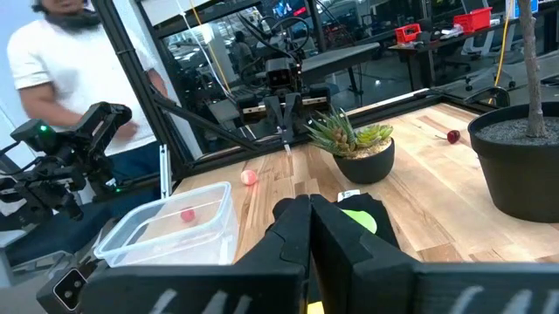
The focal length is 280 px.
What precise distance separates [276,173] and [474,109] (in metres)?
0.450

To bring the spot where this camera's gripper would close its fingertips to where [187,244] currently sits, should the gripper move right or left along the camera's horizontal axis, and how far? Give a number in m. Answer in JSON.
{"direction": "left", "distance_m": 0.130}

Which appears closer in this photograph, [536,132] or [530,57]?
[530,57]

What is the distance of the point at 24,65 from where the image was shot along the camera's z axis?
897 millimetres

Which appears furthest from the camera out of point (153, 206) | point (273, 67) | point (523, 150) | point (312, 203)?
point (273, 67)

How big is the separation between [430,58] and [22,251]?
292.9 cm

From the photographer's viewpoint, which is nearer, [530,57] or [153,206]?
[530,57]

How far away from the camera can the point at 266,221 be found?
0.460 metres

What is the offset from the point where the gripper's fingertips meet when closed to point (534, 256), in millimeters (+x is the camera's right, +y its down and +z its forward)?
(224, 75, 155)

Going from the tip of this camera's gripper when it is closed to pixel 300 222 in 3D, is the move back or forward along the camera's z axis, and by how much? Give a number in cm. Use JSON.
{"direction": "back", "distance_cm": 2.9}

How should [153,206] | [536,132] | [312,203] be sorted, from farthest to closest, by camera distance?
1. [153,206]
2. [536,132]
3. [312,203]

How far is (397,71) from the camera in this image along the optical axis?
3.430m

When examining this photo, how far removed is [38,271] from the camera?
4.815 feet

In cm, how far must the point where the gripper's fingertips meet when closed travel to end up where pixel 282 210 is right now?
31.8

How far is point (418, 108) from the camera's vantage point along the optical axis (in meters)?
0.734

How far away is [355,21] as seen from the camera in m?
3.384

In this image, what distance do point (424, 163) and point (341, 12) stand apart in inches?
134.29

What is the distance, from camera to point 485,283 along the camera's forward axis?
0.035m

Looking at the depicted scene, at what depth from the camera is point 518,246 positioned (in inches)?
10.96

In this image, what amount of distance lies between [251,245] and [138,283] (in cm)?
39.5

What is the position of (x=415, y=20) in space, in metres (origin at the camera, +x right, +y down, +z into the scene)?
(1.398, -1.472, 3.020)

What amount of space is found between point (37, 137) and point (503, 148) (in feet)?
2.454

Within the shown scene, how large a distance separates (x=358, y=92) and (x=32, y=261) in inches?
130.62

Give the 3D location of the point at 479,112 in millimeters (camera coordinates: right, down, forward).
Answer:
(408, -94, 592)

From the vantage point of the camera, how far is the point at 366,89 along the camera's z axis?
3.522 metres

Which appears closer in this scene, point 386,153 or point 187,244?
point 187,244

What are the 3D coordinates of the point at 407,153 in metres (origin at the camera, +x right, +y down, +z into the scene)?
(0.229, -0.008, 0.530)
